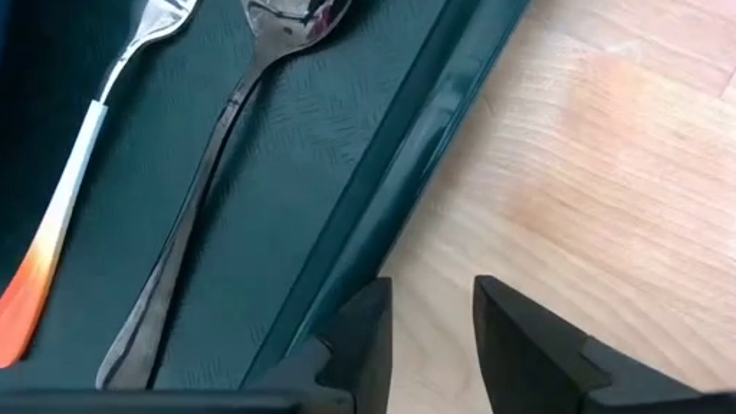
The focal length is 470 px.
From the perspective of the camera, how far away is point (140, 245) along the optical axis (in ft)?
0.445

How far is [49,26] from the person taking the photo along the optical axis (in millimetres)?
139

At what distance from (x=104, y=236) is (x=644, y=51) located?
0.153 m

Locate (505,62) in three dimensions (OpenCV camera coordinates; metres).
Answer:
(0.034, -0.035, 0.113)

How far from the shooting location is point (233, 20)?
0.126 meters

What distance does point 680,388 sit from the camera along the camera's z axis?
57 millimetres

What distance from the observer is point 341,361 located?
64mm

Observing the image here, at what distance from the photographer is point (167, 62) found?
0.431ft

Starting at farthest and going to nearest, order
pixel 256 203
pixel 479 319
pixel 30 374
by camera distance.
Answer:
1. pixel 30 374
2. pixel 256 203
3. pixel 479 319

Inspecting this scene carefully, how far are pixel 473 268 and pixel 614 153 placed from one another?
1.70 inches

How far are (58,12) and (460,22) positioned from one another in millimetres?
117

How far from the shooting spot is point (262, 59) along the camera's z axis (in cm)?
12.2

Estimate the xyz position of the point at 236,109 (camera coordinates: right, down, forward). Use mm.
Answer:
(-35, -26, 126)

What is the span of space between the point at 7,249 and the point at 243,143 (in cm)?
8.6

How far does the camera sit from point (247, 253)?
4.99 inches

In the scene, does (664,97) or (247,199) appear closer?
(664,97)

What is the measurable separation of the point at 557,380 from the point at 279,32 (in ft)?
0.335

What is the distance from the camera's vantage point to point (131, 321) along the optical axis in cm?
13.4

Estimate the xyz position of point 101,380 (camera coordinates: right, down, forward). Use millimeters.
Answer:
(-80, 52, 139)

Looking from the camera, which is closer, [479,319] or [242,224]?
[479,319]

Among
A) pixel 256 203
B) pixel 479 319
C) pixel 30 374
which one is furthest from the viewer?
pixel 30 374
